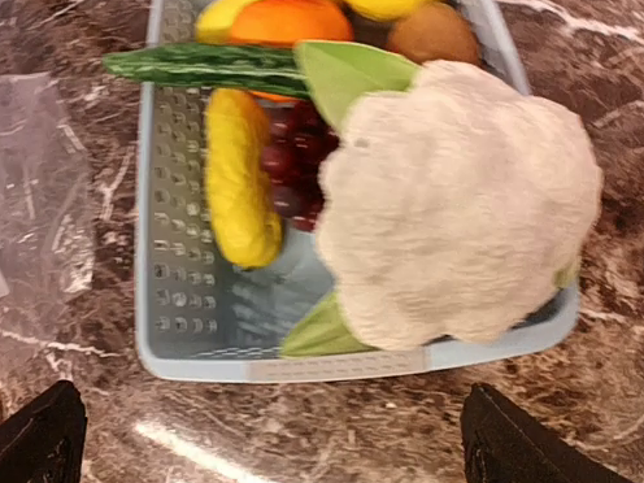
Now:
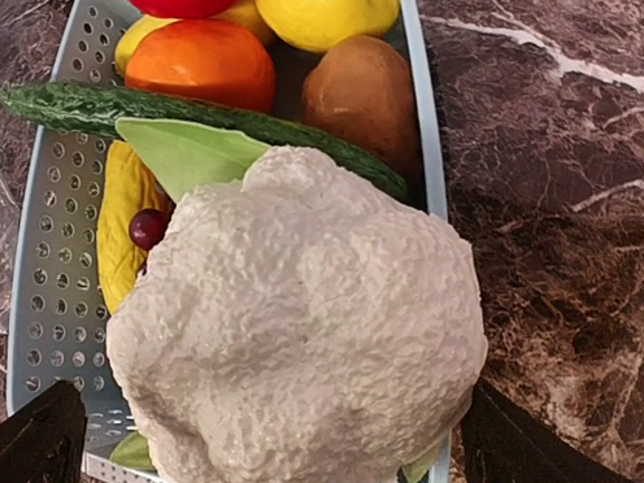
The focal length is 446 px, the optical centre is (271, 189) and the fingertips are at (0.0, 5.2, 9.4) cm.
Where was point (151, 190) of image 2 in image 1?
[261, 134]
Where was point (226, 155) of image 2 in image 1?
[372, 78]
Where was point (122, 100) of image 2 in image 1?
[247, 52]
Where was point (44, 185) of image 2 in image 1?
[157, 137]
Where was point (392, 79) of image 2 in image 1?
[464, 31]
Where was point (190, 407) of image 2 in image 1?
[438, 223]
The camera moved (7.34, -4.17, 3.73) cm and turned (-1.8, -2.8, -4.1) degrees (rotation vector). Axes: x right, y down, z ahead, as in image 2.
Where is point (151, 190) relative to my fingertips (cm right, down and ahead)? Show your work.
Match in image 1: (261, 134)
Lens distortion: small
Without the rotation = (261, 134) rotated by (1.8, 2.8, 4.1) degrees = (287, 120)
Disparity in x = 287 − 151 = 136 px
Pixels from centre = 287 − 271 = 16 px
Depth = (focal length × move right − pixels from centre × move ahead) ÷ disparity = (446 × 7.34 − 16 × 3.73) ÷ 136 = (3273.64 − 59.68) ÷ 136 = 3213.96 ÷ 136 = 23.6 cm
Right of the camera ≈ -6.6 cm
Down from the camera ≈ 0.1 cm
From the fingertips = (right, down, depth) − fingertips = (-6.6, 0.1, 23.6) − (0.0, 5.2, 9.4) = (-6.6, -5.1, 14.2) cm
Between the fingers? no
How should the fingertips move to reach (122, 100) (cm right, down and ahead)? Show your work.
Match in image 1: (247, 52)
Lens distortion: small
Without the rotation = (247, 52) rotated by (1.8, 2.8, 4.1) degrees = (279, 36)
Disparity in x = 279 − 122 = 157 px
Pixels from centre = 279 − 271 = 8 px
Depth = (focal length × move right − pixels from centre × move ahead) ÷ disparity = (446 × 7.34 − 8 × 3.73) ÷ 157 = (3273.64 − 29.84) ÷ 157 = 3243.8 ÷ 157 = 20.7 cm
Right of the camera ≈ -7.3 cm
Down from the camera ≈ -4.3 cm
From the fingertips = (right, down, depth) − fingertips = (-7.3, -4.3, 20.7) − (0.0, 5.2, 9.4) = (-7.3, -9.5, 11.3) cm
Between the fingers? no
